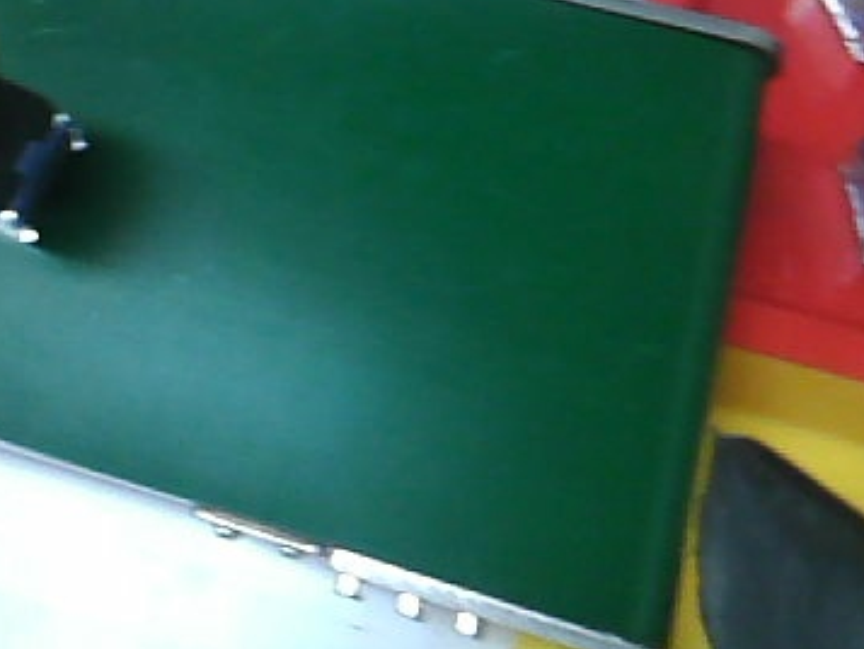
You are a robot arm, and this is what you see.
To move the red tray at (799,151) off the picture by the shortest route, should it be slid right or left? right
Splitting the image down the middle and listing items per half, on which half's list, right or left, does the red tray at (799,151) appear? right
